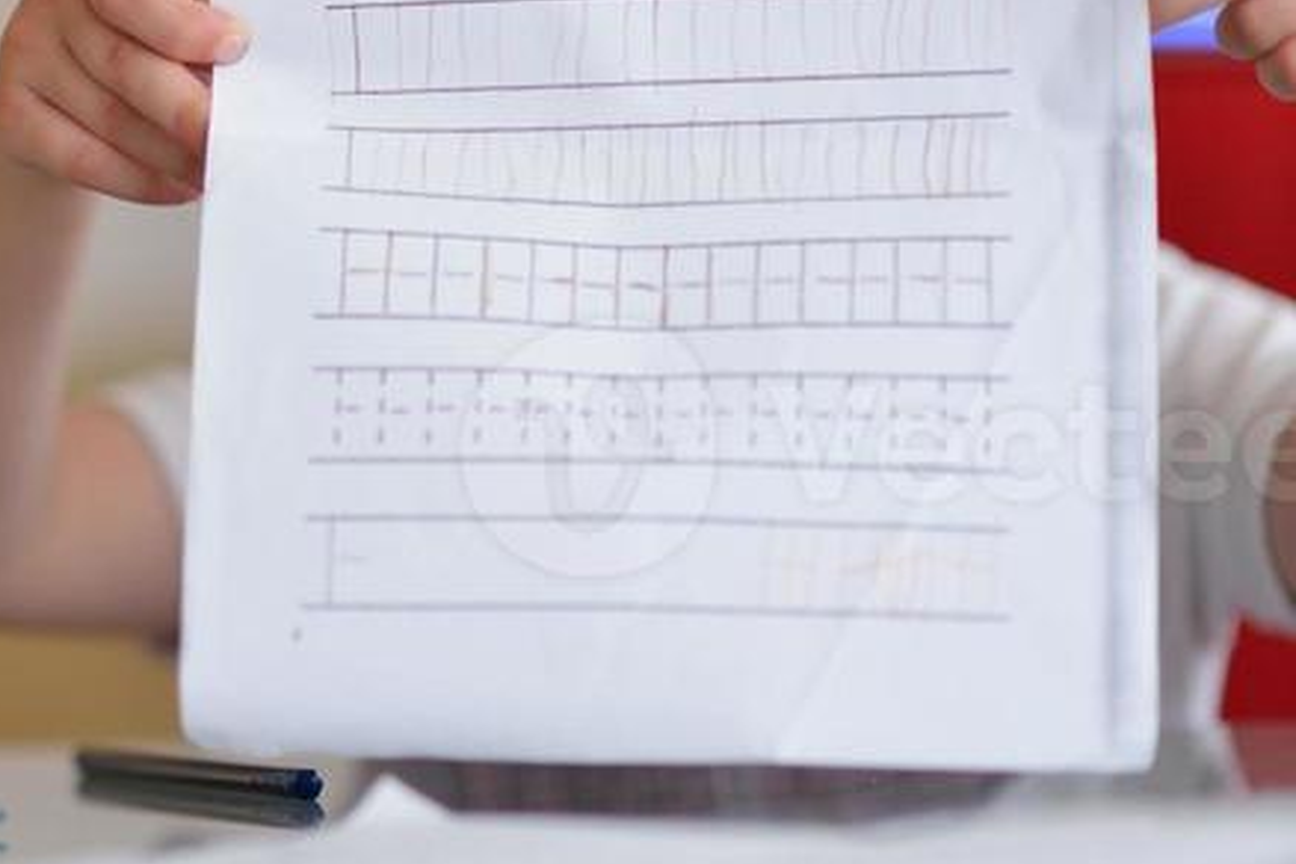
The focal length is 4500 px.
Operator: Find the depth of the black pen located at (199, 773). Measure in cm.
Robot: 112
Operator: From this vantage point, how far off is the white paper sheet located at (673, 134) in cm?
Robot: 106
Operator: What's the distance from my viewpoint to the spot at (1116, 528) in cm?
Robot: 104
Operator: How far away does the spot at (324, 196) sit from the point where this was shot in cm?
Robot: 106
Operator: Which sits closer to the camera, the spot at (989, 105) or the spot at (1273, 205), in this frame?
Robot: spot at (989, 105)
Operator: Estimate the real-world distance between the black pen located at (199, 773) and the white paper sheet located at (673, 134). Measure in cm.
Robot: 20
